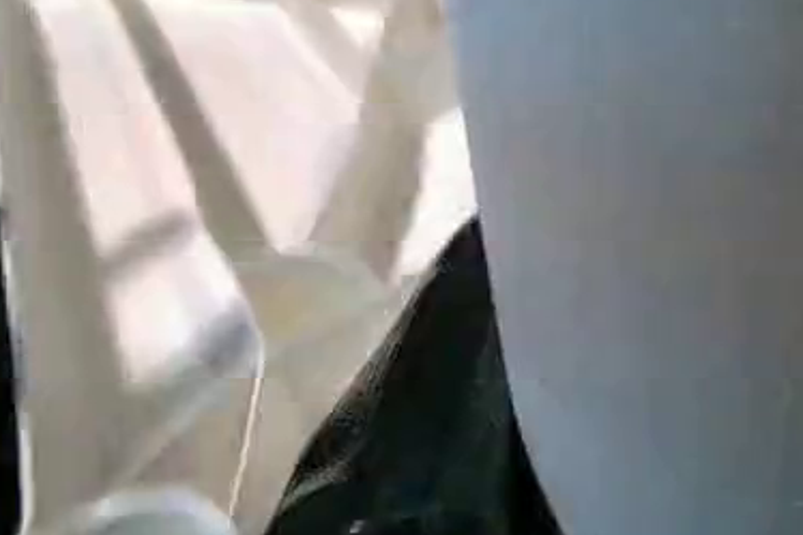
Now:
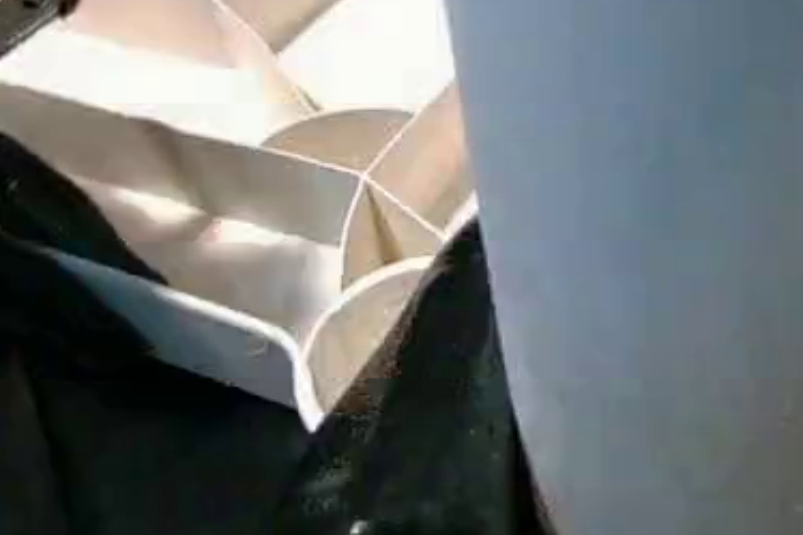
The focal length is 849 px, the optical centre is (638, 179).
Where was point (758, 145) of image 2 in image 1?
out of view
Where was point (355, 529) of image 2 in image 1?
on the gripper
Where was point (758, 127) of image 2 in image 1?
out of view
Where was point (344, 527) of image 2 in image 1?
on the gripper
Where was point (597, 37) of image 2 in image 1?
out of view
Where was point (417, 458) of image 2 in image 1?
on the gripper
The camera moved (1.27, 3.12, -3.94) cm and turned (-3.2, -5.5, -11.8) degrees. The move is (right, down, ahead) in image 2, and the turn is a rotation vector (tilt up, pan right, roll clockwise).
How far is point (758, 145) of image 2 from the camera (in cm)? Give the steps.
In image 1: out of view, so can't triangulate
Estimated depth ≈ 4.7 cm
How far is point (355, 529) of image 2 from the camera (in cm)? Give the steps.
In image 1: it moves with the camera, so can't triangulate
Estimated depth ≈ 5.6 cm
